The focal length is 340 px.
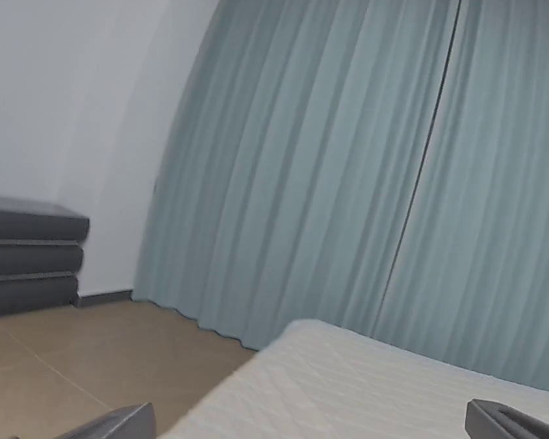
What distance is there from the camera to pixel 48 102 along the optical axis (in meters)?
1.78

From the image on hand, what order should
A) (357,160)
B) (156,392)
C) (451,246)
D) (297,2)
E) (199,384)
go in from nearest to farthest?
(156,392)
(199,384)
(451,246)
(357,160)
(297,2)

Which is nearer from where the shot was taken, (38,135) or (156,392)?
(156,392)

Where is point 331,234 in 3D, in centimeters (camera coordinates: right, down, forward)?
(32.0, 8.1, 188.2)

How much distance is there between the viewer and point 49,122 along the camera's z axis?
1.84 m

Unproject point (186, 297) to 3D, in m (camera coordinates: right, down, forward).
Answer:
(-0.581, 0.505, 2.163)

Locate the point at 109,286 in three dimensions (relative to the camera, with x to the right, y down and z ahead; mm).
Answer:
(-1108, 426, 2133)

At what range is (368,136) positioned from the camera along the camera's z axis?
1.87 meters

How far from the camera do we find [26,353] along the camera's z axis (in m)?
1.24

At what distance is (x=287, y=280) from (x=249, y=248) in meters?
0.31

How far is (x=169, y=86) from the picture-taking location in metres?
2.17

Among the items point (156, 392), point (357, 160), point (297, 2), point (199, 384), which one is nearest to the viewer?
point (156, 392)

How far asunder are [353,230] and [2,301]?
187.9 cm

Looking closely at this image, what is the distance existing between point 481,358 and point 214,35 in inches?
106.56

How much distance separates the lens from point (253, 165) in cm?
207.9

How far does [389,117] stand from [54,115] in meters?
1.99

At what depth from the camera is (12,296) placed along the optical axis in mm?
1470

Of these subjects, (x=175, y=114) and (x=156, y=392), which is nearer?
(x=156, y=392)

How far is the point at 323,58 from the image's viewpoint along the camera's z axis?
200.3cm

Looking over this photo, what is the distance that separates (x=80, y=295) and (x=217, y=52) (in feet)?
5.98

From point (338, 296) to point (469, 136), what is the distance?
117.6cm

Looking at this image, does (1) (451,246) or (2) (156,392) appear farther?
(1) (451,246)

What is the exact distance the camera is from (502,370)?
1.50 meters
